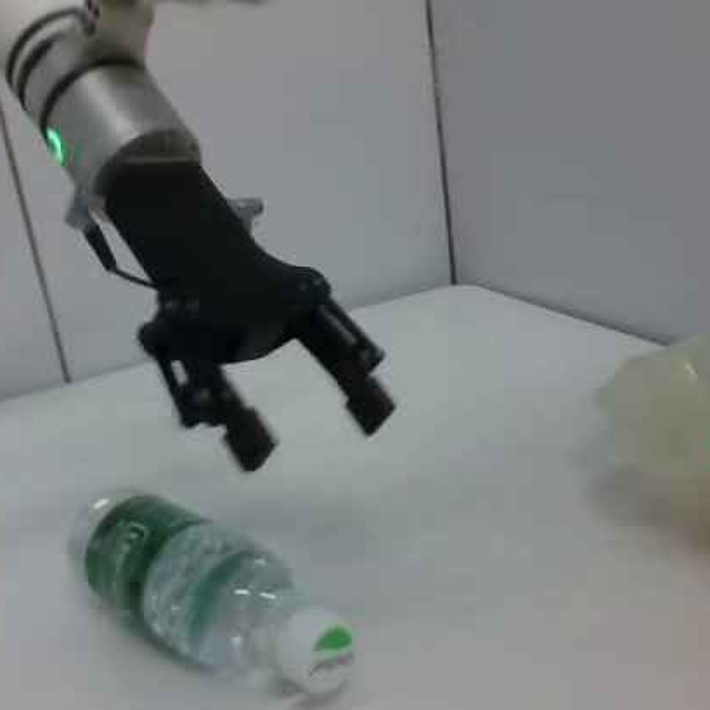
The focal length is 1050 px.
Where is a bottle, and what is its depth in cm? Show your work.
Location: (205, 591)
Edge pixels: (175, 657), (252, 541)
Size in the image = √((252 - 175)² + (657 - 541)²) = 139 px
Real size ≈ 6.3 cm
Distance = focal length × real size / size in the image = 1050 × 6.3 / 139 = 47.6 cm
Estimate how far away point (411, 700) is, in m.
0.443
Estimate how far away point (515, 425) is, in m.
0.702
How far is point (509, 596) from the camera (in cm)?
50.6
